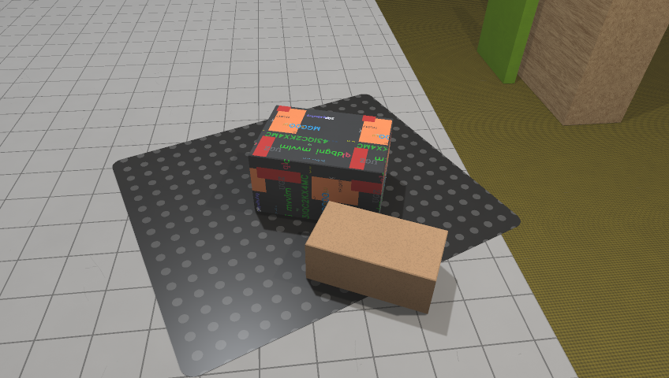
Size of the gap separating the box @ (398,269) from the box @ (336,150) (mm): 16
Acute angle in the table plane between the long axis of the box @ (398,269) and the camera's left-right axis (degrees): 20
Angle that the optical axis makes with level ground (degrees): 41
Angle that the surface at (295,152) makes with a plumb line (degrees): 90
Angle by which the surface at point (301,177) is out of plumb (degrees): 0
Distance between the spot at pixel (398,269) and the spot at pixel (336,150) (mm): 133
